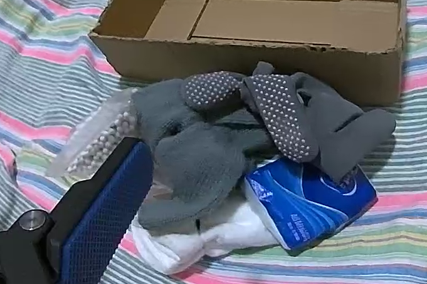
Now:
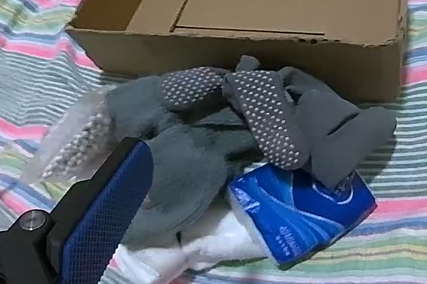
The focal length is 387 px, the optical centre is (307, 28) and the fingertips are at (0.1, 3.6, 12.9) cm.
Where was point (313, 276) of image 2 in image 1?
[320, 260]
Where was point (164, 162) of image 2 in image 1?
[186, 156]
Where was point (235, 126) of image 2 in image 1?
[250, 125]
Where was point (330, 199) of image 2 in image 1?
[336, 191]
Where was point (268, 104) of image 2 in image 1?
[282, 104]
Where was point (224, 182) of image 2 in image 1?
[241, 175]
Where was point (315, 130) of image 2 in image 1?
[323, 129]
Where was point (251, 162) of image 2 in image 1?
[263, 159]
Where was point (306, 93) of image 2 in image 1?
[315, 96]
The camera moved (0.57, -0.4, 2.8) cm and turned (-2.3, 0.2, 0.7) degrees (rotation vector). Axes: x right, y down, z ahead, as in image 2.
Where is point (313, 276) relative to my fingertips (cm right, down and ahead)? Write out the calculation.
Same point in image 1: (320, 260)
Lens distortion: too large to triangulate
Depth by eye ≈ 18.1 cm
Right of the camera ≈ 0.3 cm
Down from the camera ≈ 13.6 cm
Offset = (right, down, depth) − fingertips = (0.3, 13.6, 18.1) − (0.1, 3.6, 12.9) = (0.2, 10.0, 5.2) cm
Between the fingers? no
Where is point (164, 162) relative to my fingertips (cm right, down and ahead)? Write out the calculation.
Same point in image 1: (186, 156)
Lens distortion: too large to triangulate
Depth by eye ≈ 19.1 cm
Right of the camera ≈ -7.8 cm
Down from the camera ≈ 7.3 cm
Offset = (right, down, depth) − fingertips = (-7.8, 7.3, 19.1) − (0.1, 3.6, 12.9) = (-7.9, 3.7, 6.2) cm
Between the fingers? no
